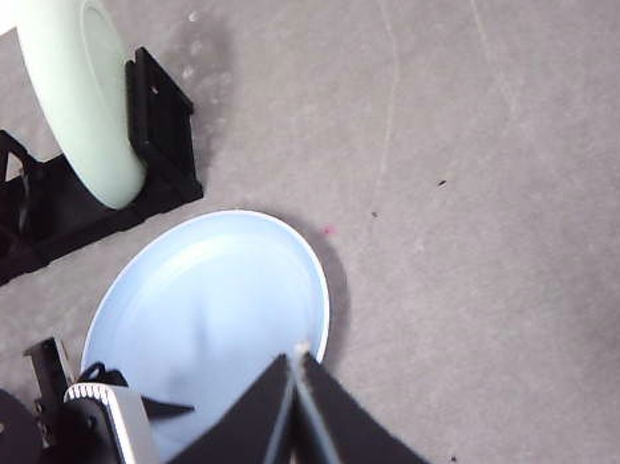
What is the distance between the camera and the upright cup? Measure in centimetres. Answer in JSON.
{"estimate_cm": null}
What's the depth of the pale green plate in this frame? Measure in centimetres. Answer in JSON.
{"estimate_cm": 39.5}
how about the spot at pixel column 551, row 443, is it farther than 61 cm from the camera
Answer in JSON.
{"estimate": false}
